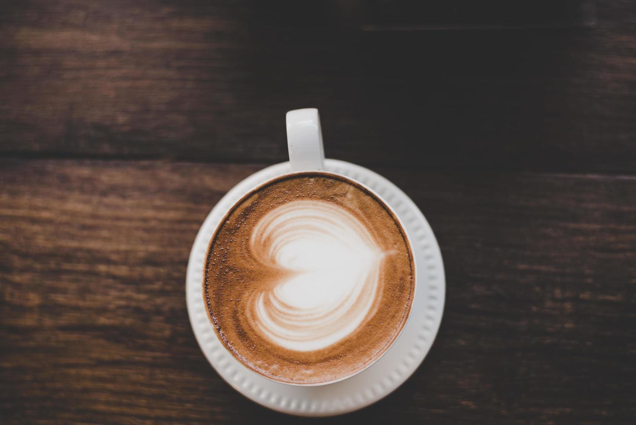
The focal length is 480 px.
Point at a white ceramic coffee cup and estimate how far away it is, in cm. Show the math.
Position in the image: (313, 161)
Edge pixels: (301, 109), (355, 373)
Apparent size = √((355 − 301)² + (373 − 109)²) = 269 px
Real size ≈ 12.3 cm
Depth = focal length × real size ÷ apparent size = 480 × 12.3 ÷ 269 = 21.9 cm
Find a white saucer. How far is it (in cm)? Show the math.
Position in the image: (376, 371)
Edge pixels: (203, 350), (443, 276)
Apparent size = √((443 − 203)² + (350 − 276)²) = 251 px
Real size ≈ 13.0 cm
Depth = focal length × real size ÷ apparent size = 480 × 13.0 ÷ 251 = 24.9 cm
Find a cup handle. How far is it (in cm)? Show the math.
Position in the image: (305, 139)
Edge pixels: (302, 109), (307, 169)
Apparent size = √((307 − 302)² + (169 − 109)²) = 60 px
Real size ≈ 2.8 cm
Depth = focal length × real size ÷ apparent size = 480 × 2.8 ÷ 60 = 22.4 cm
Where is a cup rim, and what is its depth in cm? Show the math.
Position in the image: (394, 215)
Edge pixels: (291, 171), (340, 380)
Apparent size = √((340 − 291)² + (380 − 171)²) = 215 px
Real size ≈ 9.8 cm
Depth = focal length × real size ÷ apparent size = 480 × 9.8 ÷ 215 = 21.9 cm
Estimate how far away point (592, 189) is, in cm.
27.5
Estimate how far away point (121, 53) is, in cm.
29.9
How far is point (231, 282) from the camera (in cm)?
22.6
